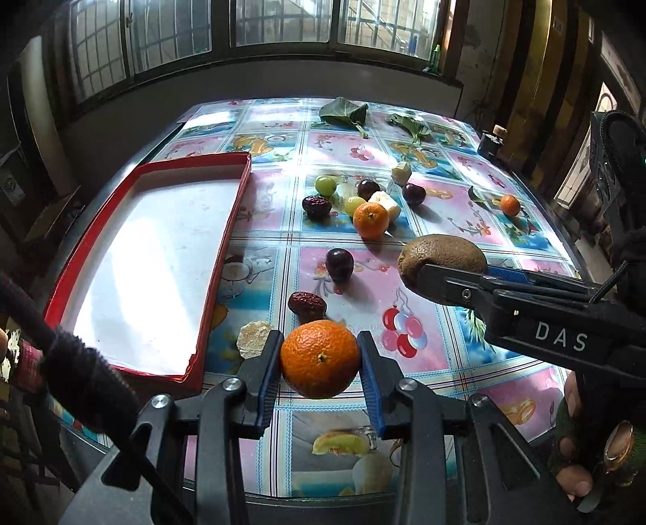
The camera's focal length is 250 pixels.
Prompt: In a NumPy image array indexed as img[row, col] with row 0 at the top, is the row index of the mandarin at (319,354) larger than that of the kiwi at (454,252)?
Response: yes

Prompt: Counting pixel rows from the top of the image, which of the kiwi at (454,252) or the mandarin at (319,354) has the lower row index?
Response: the kiwi

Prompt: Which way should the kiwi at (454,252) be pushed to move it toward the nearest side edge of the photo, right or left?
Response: right

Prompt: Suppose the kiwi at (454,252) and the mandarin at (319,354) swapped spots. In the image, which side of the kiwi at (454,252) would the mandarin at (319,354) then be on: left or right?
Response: right

